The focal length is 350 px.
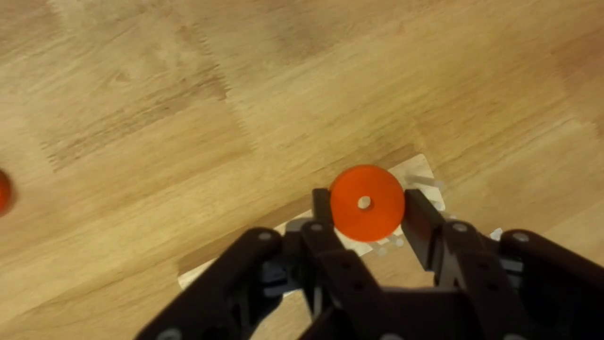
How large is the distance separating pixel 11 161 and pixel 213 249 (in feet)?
0.491

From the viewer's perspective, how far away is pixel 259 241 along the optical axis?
114 millimetres

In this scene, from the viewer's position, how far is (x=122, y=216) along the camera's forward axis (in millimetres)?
253

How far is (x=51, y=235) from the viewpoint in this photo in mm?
245

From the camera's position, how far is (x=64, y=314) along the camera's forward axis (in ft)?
0.820

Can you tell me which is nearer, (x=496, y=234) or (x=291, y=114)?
(x=291, y=114)

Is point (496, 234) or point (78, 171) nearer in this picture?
point (78, 171)

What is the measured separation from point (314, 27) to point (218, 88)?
88mm

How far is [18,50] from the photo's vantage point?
23.3 centimetres

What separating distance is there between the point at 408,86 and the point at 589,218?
0.228m

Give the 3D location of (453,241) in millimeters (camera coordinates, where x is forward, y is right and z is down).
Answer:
(116, 50, 23)

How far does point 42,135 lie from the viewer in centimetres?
23.9

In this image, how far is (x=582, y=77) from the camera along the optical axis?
32.1 cm

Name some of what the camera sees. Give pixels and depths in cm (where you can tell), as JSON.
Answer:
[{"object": "stand", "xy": [415, 166], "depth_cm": 28.1}, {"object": "ring", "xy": [368, 224]}]

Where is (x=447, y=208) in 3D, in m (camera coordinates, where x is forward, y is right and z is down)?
(0.305, 0.127, 0.033)

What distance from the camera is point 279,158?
0.894 feet

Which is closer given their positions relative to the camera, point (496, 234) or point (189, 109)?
point (189, 109)

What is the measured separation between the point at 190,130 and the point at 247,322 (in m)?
0.185
